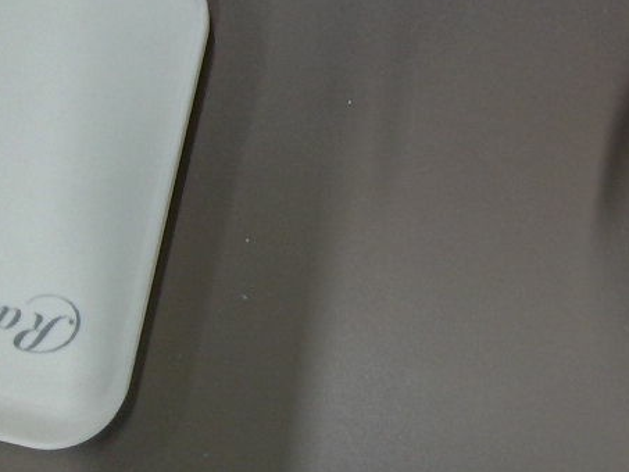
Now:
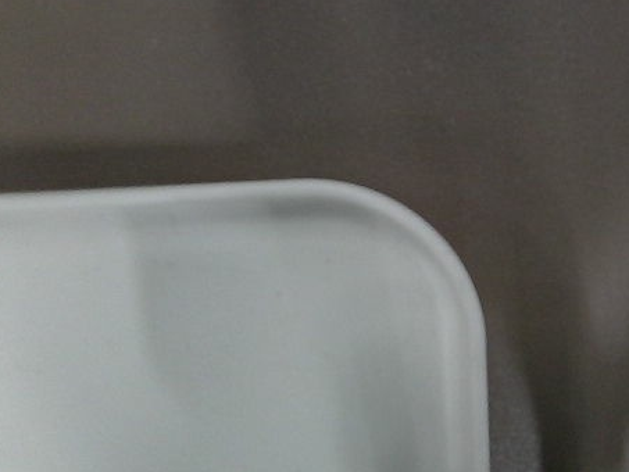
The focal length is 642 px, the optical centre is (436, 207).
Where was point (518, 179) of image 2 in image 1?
out of view
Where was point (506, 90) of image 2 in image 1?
out of view
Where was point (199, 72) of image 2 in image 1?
out of view
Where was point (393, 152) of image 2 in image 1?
out of view
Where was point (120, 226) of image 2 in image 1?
out of view
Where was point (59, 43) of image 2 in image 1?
out of view
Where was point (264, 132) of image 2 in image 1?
out of view
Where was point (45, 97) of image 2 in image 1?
out of view
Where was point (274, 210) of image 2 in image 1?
out of view
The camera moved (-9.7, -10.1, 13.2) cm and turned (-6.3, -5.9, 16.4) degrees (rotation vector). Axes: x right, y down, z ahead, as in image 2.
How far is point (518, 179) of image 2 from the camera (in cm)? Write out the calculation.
In image 1: out of view, so can't triangulate
Depth by eye ≈ 13.9 cm
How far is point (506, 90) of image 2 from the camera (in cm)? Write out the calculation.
In image 1: out of view, so can't triangulate
Depth by eye ≈ 13.6 cm
